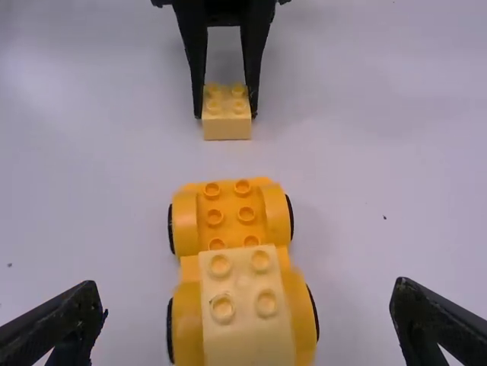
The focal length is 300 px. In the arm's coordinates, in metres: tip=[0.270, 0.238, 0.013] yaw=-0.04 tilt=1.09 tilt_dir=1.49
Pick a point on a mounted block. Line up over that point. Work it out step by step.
Mounted block: pixel (245, 304)
Going straight down, the gripper lands at: (244, 307)
Gap right in the image: about 0.001 m
Gap up in the image: about 0.001 m
Image right, in the arm's axes = (cos(yaw), sin(yaw)) = (cos(-0.04), sin(-0.04)) = (0.999, -0.040)
Image up, in the arm's axes = (-sin(yaw), cos(yaw)) = (0.040, 0.999)
Move = gap right * image right + gap up * image up = 0.001 * (0.999, -0.040) + 0.001 * (0.040, 0.999) = (0.001, 0.001) m
Target = tip + move = (0.270, 0.238) + (0.001, 0.001) = (0.271, 0.239) m
Distance to move = sqrt(0.001^2 + 0.001^2) = 0.001 m
Lined up before the move (within 0.02 m)? 0.001 < 0.02, so yes
